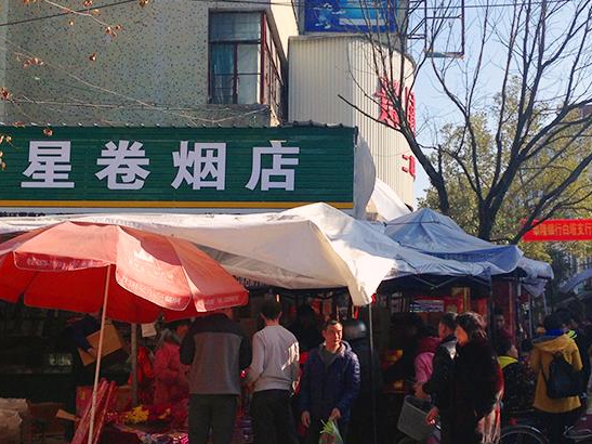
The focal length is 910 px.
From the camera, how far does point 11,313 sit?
14520 millimetres

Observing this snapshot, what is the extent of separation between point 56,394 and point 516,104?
11.8m

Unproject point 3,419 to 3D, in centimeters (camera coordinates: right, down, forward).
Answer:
(-298, 202, 961)

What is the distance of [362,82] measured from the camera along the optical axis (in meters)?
20.8

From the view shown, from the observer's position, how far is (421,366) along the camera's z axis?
8.88 meters

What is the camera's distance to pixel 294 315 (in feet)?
43.0

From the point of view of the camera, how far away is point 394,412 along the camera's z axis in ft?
32.6

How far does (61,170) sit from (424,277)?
5909 millimetres

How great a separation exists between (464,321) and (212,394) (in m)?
2.32

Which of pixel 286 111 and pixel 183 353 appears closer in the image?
pixel 183 353

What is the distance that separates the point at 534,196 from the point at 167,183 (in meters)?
18.3

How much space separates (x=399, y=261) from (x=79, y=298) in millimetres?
3403

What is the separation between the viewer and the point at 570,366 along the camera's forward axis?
947 centimetres

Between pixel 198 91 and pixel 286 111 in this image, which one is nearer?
pixel 198 91

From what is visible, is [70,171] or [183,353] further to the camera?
[70,171]

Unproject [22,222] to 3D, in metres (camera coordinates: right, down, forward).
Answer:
(-2.59, 0.00, 8.88)

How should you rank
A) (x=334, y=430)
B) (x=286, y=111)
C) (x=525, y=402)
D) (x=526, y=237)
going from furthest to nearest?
(x=526, y=237) → (x=286, y=111) → (x=525, y=402) → (x=334, y=430)

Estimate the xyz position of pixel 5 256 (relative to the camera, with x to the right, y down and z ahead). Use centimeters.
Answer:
(-226, 26, 731)

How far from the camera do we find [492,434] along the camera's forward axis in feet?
23.5

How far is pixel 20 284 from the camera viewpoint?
8.57 metres

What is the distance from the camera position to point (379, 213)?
17229 mm

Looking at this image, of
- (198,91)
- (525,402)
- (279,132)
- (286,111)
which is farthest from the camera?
(286,111)

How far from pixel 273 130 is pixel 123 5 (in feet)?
14.8
